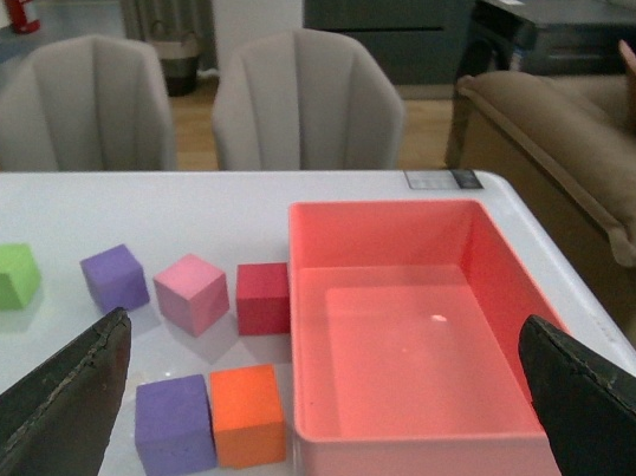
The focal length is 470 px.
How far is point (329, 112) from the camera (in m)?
1.010
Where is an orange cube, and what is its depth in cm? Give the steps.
Pixel: (247, 412)
Opposite edges: (240, 369), (254, 465)
Span in pixels = √((254 - 240)² + (465 - 369)²) = 97 px
Real span ≈ 8.7 cm
Depth = focal length × real span / span in pixels = 470 × 8.7 / 97 = 42.2 cm
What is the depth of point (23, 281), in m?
0.595
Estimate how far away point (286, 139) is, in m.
1.016
